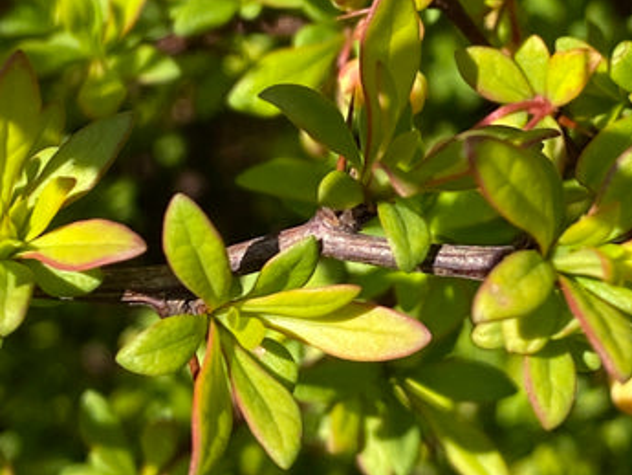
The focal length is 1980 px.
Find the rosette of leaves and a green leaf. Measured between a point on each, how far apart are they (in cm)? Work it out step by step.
Rosette of leaves: at (257, 338), depth ≈ 23.4 cm
Green leaf: at (389, 63), depth ≈ 23.5 cm
Offset in the image plane ≈ 3.6 cm
Depth offset = 23.5 − 23.4 = 0.1 cm
Straight-line distance = √(offset in the image plane² + depth offset²) = √(3.6² + 0.1²) = 3.6 cm
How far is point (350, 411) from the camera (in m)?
0.284
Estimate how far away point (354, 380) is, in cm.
27.5
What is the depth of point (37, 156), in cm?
24.7
